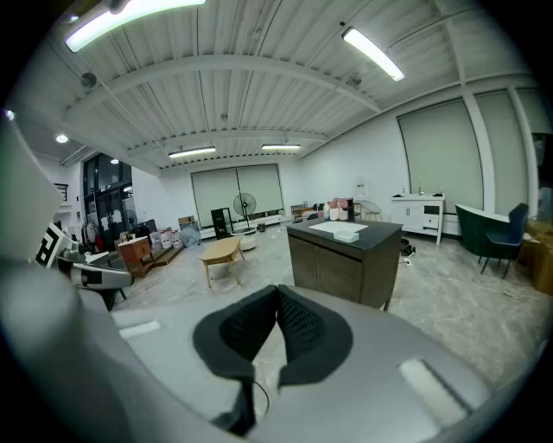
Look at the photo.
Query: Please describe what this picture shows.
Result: A wide-angle view from above a dark gripper shows a spacious white room with a corrugated ceiling, a grey floor, and assorted furniture, including a dark cabinet and a wooden table.
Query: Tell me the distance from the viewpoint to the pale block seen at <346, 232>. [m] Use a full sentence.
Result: Measured from the camera, the pale block seen at <346, 232> is 0.66 m away.
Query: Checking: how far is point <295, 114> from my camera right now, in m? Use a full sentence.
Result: The distance from the camera to point <295, 114> is 2.47 m.
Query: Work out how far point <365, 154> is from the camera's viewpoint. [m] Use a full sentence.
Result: The distance from the camera to point <365, 154> is 2.81 m.
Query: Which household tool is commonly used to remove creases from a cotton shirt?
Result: A clothes iron
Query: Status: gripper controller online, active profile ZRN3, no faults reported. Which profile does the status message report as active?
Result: ZRN3
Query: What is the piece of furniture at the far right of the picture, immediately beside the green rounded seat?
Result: A dark blue chair
